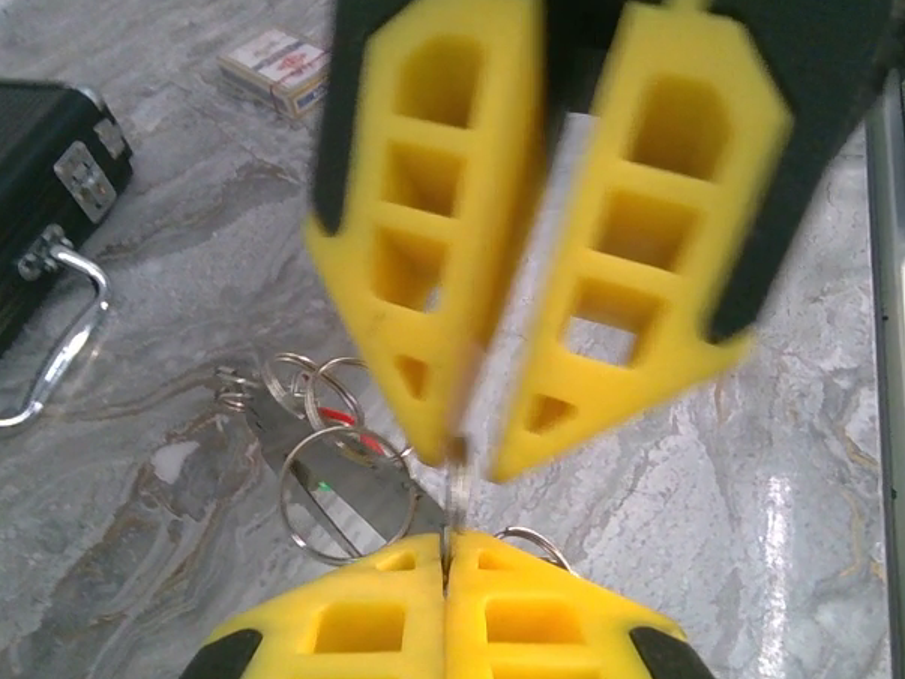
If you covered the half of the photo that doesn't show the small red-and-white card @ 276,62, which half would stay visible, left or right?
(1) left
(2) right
1

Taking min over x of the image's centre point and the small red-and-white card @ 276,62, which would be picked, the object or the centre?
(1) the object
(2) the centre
1

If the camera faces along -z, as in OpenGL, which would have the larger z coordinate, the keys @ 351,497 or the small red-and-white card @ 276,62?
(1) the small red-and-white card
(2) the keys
2

